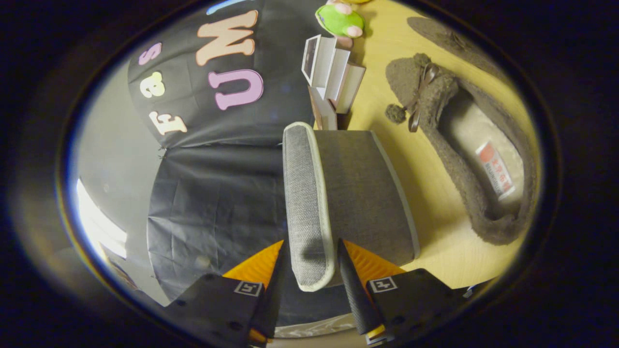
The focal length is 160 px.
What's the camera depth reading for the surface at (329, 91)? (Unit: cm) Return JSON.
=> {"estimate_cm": 32.4}
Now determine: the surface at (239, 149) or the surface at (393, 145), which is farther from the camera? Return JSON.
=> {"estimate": "surface at (239, 149)"}
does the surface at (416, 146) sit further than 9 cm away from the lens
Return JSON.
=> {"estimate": true}
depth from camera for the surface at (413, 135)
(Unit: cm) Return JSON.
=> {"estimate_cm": 18.7}
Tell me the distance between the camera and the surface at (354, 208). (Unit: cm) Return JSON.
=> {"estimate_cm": 18.6}
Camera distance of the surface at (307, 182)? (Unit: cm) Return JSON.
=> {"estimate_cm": 16.9}
